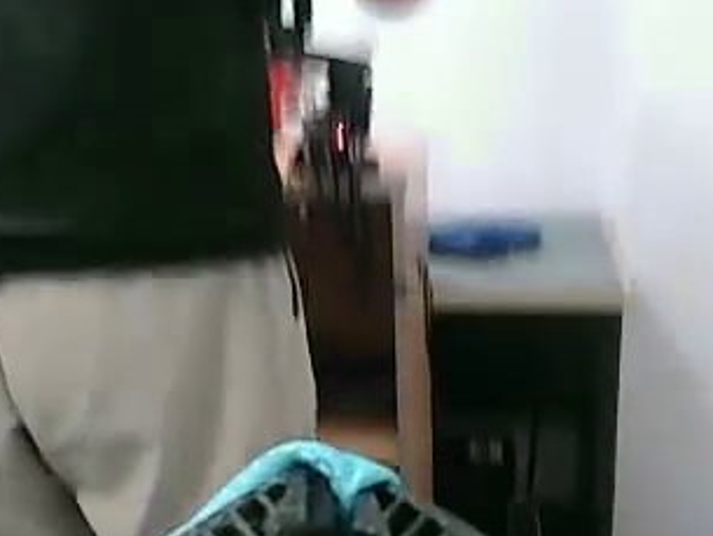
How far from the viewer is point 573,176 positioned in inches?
62.98

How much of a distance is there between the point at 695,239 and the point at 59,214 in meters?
1.086

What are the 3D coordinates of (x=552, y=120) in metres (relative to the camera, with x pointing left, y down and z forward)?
(-0.294, -0.220, 1.585)

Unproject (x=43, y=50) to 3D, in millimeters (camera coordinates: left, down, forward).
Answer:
(205, -142, 711)

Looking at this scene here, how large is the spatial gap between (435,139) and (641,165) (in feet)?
1.030

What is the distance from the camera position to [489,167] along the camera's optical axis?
1634 mm

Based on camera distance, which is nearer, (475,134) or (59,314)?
(59,314)

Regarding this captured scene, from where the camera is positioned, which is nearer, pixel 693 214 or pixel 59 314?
pixel 59 314

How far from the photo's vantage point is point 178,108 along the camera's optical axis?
0.745m

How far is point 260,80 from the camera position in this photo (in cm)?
80.1

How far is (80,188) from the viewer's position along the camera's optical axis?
742 mm

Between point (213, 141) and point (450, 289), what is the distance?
2.253ft

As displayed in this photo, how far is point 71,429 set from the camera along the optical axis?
2.624 ft

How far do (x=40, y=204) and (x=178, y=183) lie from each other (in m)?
0.094

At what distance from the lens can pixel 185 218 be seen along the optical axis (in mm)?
765

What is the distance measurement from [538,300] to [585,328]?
20.6 cm

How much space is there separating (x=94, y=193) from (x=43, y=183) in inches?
1.37

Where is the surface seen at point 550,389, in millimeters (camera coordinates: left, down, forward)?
(-293, 183, 1584)

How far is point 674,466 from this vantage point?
167.8 cm

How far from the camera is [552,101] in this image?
1577 millimetres
